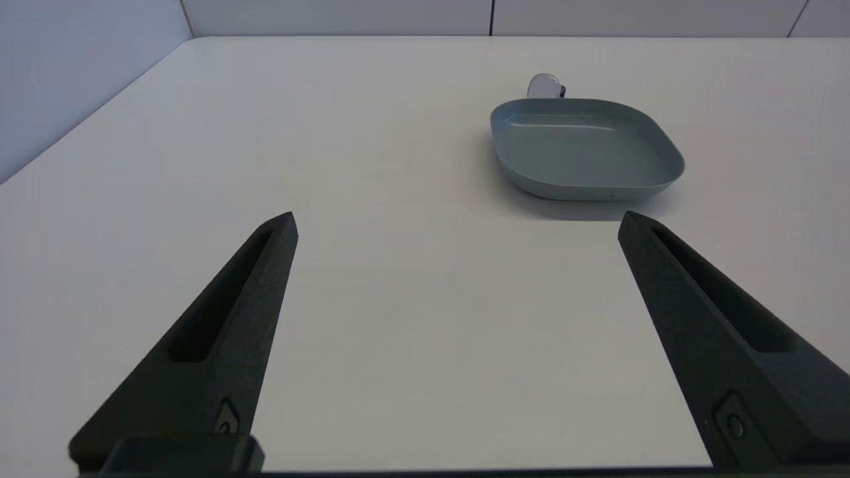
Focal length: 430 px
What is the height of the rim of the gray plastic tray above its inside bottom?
19 mm
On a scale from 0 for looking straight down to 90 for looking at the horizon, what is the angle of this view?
49 deg
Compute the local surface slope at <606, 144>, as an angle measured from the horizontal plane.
3 deg
